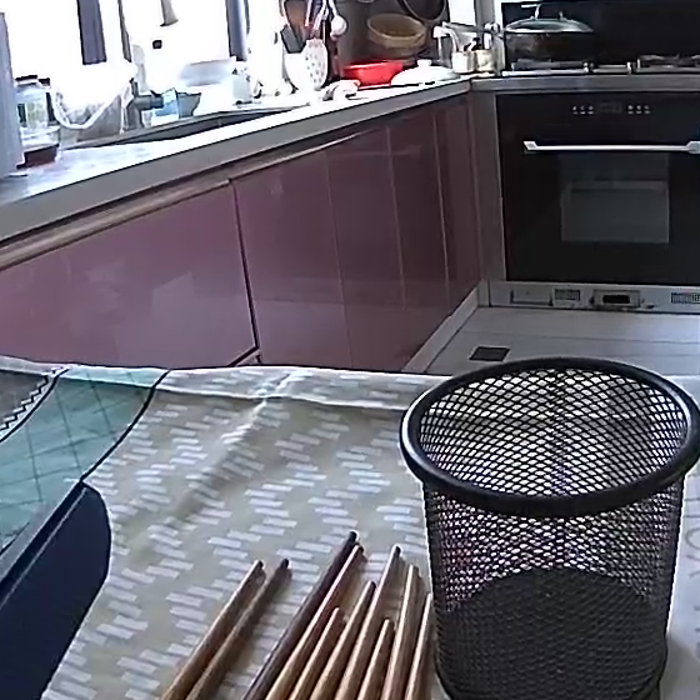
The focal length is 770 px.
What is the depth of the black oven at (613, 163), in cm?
257.6
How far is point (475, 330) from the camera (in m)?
2.485
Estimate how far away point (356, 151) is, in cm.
173.7
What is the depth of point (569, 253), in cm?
256.8
